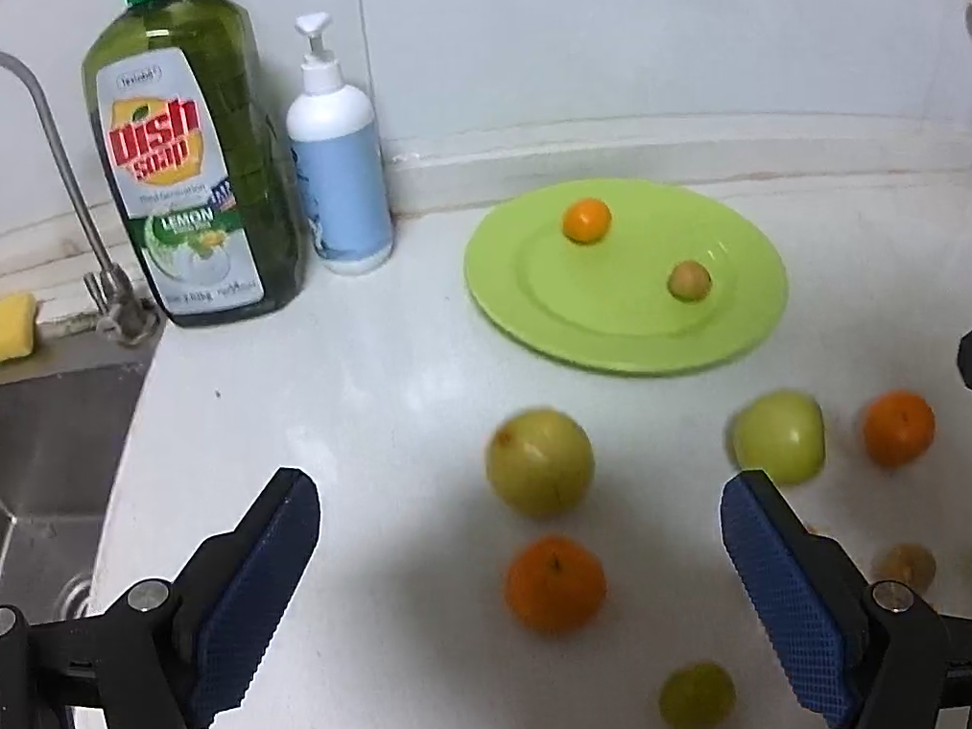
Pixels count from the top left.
From the image, the width of the green fruit seen at (x=539, y=465) is estimated at five centimetres.
The green dish-soap bottle lies at roughly thirty centimetres from the camera.
The distance between the lens and the green fruit seen at (x=539, y=465) is twenty-four centimetres.
